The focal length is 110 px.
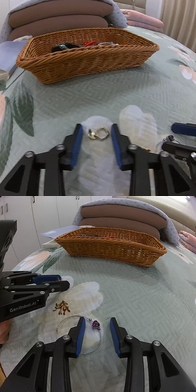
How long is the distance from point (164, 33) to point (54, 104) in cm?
238.8

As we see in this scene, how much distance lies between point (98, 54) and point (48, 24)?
51.3 centimetres

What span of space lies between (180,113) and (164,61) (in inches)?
8.84

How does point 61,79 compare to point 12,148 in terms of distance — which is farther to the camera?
point 61,79

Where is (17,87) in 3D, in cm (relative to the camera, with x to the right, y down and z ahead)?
(-16.2, -2.2, 16.8)

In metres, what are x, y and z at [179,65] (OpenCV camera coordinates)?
(0.302, -0.121, 0.297)

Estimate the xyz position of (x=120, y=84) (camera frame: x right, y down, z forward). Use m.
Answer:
(0.041, -0.025, 0.186)

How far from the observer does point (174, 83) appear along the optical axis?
0.208 metres

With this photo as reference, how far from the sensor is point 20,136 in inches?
4.16

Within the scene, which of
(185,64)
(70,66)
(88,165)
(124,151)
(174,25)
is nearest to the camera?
(124,151)

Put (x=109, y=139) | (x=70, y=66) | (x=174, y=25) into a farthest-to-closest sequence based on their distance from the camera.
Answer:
(x=174, y=25)
(x=70, y=66)
(x=109, y=139)

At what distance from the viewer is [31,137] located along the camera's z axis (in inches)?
4.25

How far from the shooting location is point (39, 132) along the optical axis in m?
0.113

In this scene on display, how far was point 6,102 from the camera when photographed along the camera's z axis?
0.460 ft

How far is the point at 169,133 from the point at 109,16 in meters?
0.754

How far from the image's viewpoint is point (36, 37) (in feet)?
0.710

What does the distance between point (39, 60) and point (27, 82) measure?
0.097 m

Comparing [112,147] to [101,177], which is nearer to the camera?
[101,177]

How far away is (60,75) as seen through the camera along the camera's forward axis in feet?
0.545

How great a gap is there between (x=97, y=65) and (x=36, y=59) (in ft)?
0.336

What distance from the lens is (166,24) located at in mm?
1381

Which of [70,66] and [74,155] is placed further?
[70,66]

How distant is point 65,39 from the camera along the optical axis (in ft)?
0.831
